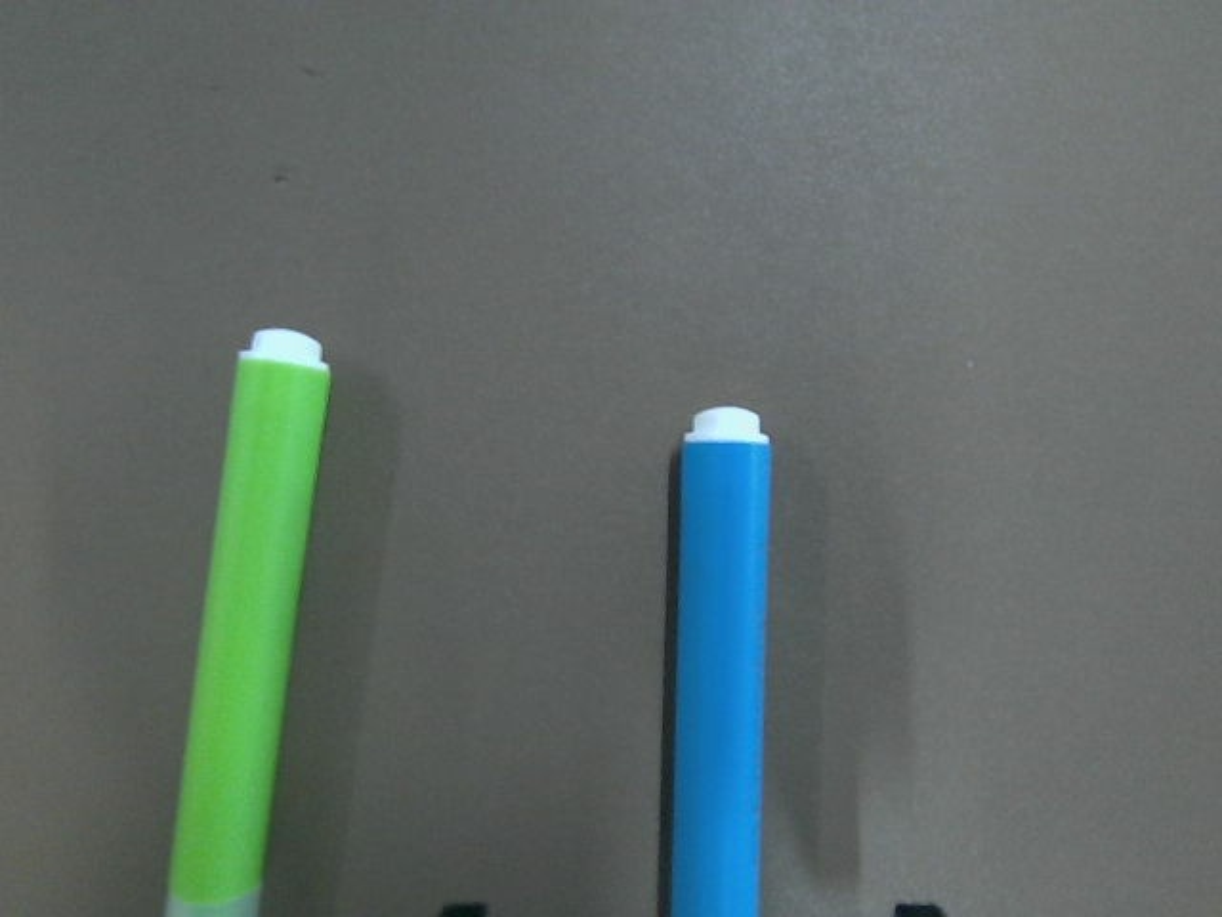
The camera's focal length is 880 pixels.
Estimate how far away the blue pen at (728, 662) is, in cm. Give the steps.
Actual size ≈ 1.6 cm
Endpoints: (673, 661), (764, 663)
Size in pixels = sqrt((764 - 673)^2 + (663 - 661)^2) = 91 px
Depth = focal length * actual size / size in pixels = 880 * 1.6 / 91 = 15.5 cm
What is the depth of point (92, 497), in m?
0.16
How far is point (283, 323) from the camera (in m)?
0.16
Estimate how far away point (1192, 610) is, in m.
0.17
